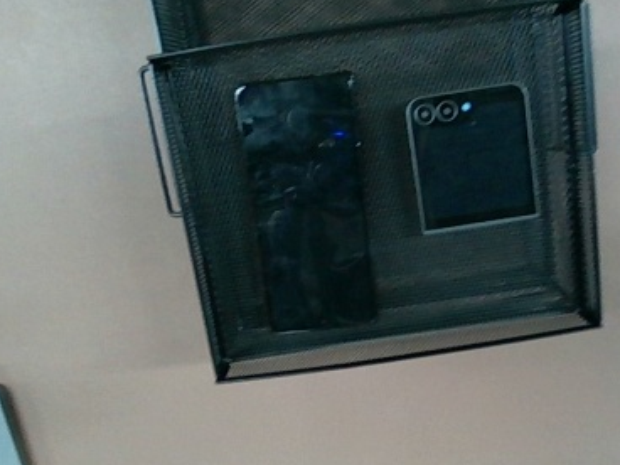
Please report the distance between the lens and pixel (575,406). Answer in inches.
22.2

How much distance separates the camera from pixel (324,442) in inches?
22.8

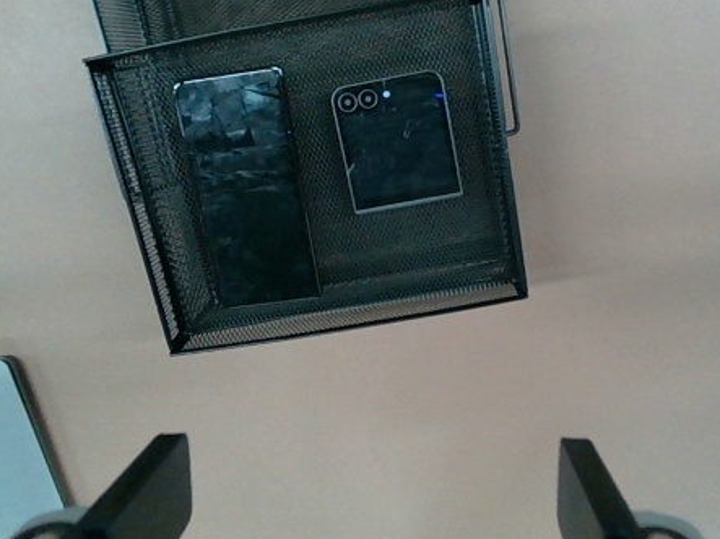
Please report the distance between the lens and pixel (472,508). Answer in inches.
25.2

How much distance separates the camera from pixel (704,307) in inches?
21.8

